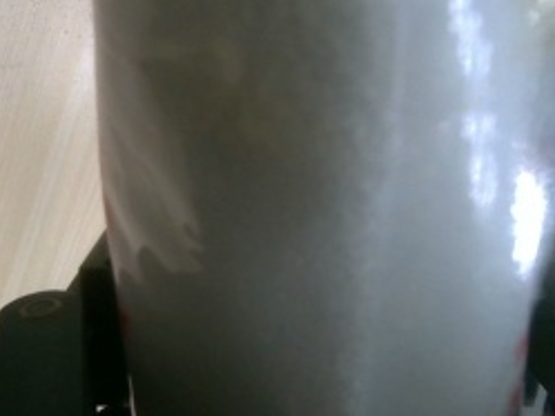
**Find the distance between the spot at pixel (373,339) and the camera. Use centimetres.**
6.3 cm

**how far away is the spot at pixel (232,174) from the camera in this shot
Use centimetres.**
6.1 cm

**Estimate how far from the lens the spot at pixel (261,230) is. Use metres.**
0.061 m

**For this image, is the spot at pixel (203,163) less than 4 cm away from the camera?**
No

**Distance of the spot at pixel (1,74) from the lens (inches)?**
7.3 in

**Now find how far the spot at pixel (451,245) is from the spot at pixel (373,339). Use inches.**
0.6 in

